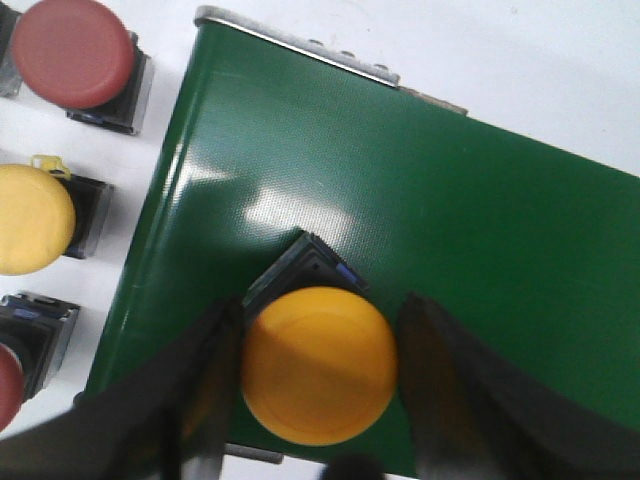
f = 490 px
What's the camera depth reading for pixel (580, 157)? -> 0.212 metres
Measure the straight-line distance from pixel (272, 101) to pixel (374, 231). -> 0.065 metres
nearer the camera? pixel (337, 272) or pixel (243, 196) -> pixel (337, 272)
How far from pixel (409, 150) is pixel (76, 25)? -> 0.128 metres
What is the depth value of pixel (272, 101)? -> 0.187 metres
